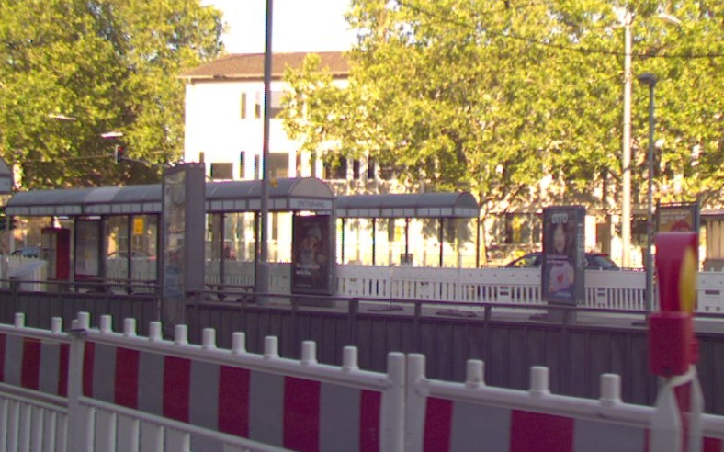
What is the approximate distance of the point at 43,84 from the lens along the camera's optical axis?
5706cm

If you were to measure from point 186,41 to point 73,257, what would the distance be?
45.9 meters

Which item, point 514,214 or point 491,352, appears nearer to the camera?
point 491,352

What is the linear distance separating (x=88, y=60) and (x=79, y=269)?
1472 inches

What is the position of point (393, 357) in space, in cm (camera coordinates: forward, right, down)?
(784, 28, 109)

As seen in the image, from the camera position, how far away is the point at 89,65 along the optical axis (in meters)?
62.8

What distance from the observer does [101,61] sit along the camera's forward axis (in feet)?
213

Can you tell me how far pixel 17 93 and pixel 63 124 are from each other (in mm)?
4161

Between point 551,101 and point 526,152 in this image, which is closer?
point 526,152

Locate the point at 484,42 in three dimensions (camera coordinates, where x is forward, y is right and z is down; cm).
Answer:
(4095, 554, -800)

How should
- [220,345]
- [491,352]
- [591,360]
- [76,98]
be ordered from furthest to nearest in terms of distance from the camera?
1. [76,98]
2. [220,345]
3. [491,352]
4. [591,360]

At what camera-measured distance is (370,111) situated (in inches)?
1730

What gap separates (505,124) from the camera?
149 feet

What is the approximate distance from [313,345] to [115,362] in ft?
13.2

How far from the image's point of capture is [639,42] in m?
47.3

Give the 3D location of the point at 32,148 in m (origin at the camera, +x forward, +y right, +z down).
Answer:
(61.45, -21.60, -4.96)

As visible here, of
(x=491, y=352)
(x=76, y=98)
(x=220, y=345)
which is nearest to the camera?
(x=491, y=352)

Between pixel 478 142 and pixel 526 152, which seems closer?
pixel 526 152

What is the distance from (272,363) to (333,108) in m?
36.2

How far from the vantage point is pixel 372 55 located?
4955 cm

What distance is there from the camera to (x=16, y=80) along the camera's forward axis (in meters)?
57.0

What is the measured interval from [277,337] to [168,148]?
6105 cm

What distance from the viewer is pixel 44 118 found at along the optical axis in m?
61.3
